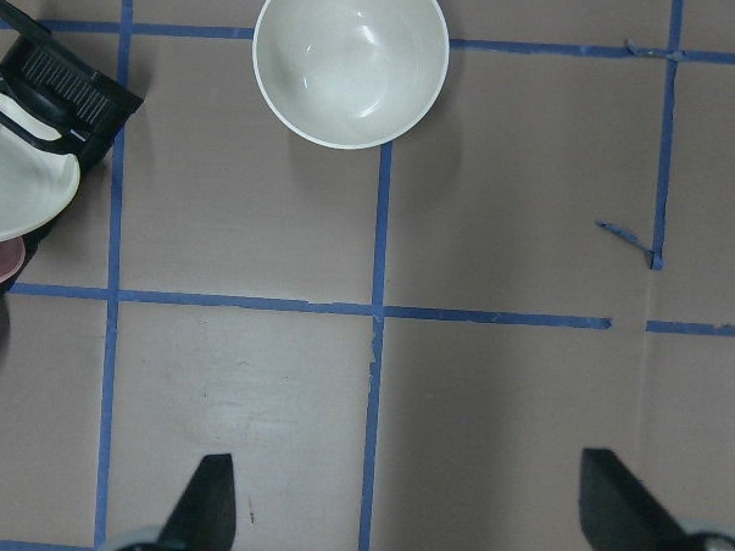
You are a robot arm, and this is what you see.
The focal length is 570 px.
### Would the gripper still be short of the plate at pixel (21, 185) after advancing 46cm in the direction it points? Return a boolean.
False

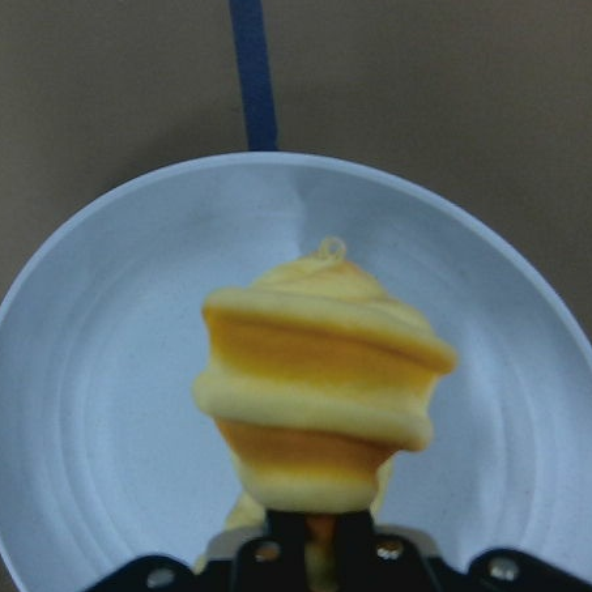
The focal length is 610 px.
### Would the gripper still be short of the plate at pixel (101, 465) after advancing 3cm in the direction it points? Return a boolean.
True

